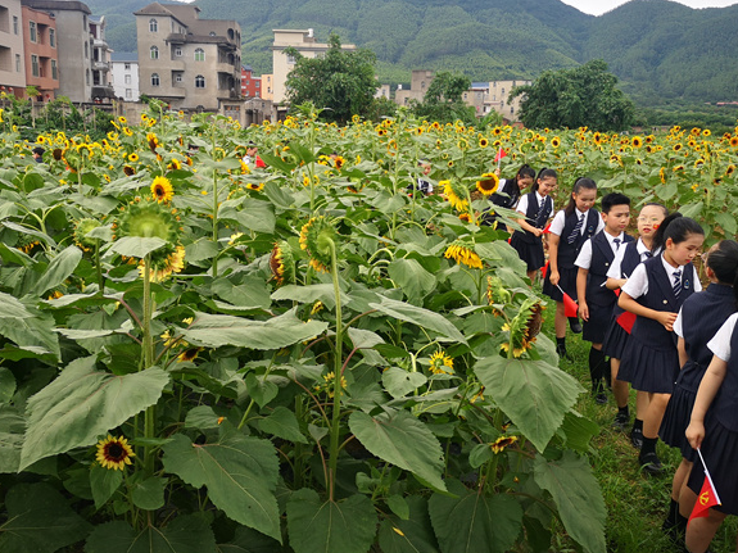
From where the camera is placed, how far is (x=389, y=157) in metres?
6.01

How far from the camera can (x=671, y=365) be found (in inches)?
168

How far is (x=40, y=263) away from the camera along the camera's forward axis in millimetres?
2285

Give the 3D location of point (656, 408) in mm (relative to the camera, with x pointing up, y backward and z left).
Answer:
(-772, -4204, -1673)

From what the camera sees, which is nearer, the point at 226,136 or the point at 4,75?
the point at 226,136

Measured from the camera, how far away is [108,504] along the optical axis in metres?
1.71

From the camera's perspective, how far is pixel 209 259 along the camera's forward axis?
2.49 metres

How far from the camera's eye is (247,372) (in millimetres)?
1696

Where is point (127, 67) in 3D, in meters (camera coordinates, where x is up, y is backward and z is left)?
(20.70, -70.06, 23.90)

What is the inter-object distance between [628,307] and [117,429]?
11.3 feet

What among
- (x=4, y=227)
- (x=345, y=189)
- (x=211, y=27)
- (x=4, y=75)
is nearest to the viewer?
(x=4, y=227)

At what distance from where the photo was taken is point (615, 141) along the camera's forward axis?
12717 mm

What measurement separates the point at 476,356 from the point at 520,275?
2.43 ft

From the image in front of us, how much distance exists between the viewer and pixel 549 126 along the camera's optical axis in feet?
139

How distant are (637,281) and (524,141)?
283 inches

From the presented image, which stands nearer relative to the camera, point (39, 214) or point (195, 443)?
point (195, 443)

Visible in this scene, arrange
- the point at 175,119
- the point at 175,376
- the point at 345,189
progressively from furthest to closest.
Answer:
the point at 175,119 → the point at 345,189 → the point at 175,376

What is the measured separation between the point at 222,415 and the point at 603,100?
143ft

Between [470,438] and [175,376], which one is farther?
[470,438]

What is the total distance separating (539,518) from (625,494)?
6.72 feet

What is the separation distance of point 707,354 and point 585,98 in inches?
1643

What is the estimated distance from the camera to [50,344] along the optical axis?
1652mm

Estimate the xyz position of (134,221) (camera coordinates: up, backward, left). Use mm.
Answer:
(111, -1418, 473)
